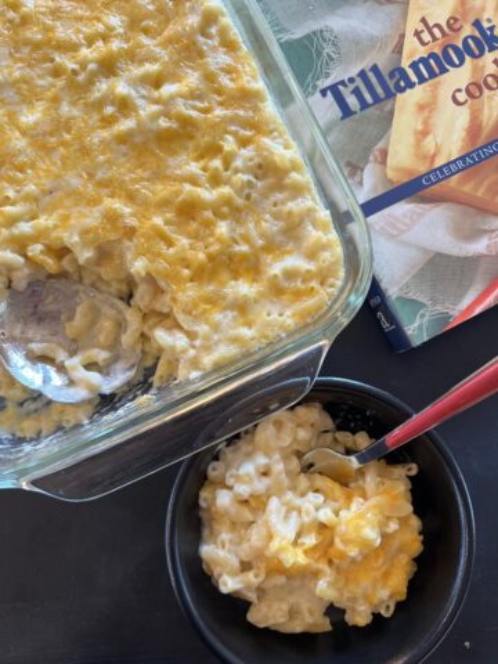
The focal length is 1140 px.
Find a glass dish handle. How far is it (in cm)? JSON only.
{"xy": [188, 429], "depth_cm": 51.8}
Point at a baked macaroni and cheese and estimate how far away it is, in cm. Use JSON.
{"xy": [307, 526], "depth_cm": 53.5}
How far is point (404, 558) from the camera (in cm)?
54.6
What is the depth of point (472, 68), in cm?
58.7
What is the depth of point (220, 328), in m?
0.48
